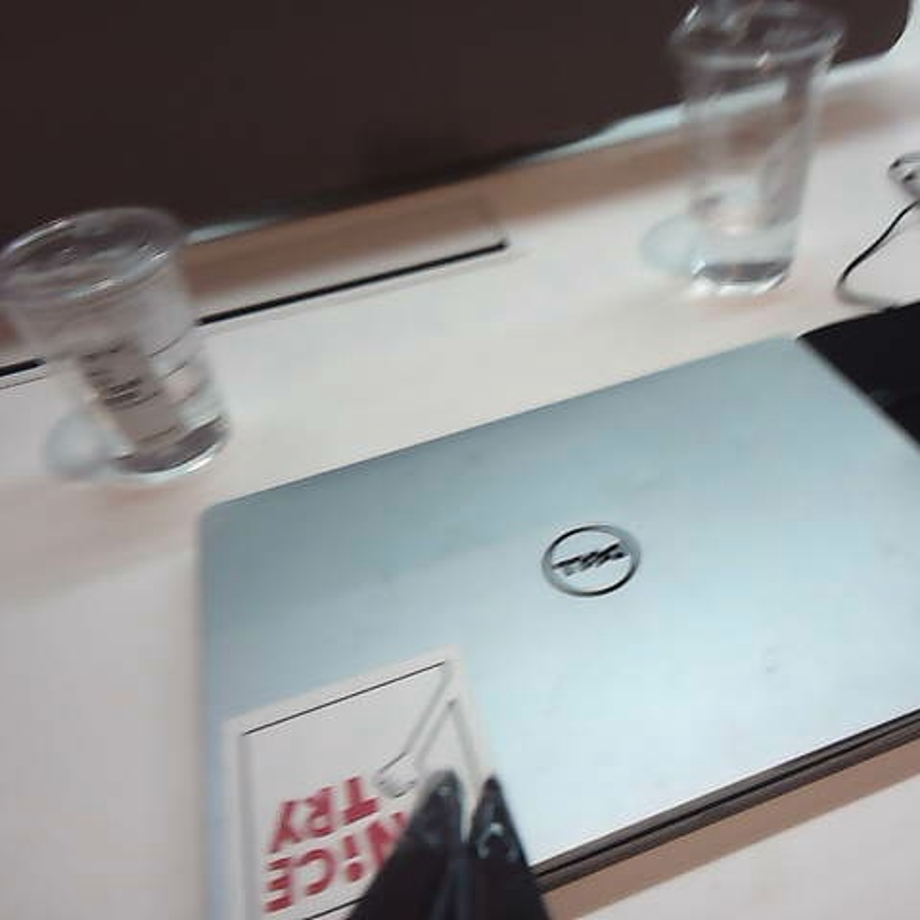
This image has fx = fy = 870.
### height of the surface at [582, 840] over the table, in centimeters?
1.8

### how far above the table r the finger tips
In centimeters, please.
20.4

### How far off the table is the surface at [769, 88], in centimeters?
12.8

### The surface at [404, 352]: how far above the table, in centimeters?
0.0

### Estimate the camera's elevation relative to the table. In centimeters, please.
29.3

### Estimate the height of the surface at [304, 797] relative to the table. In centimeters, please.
2.0

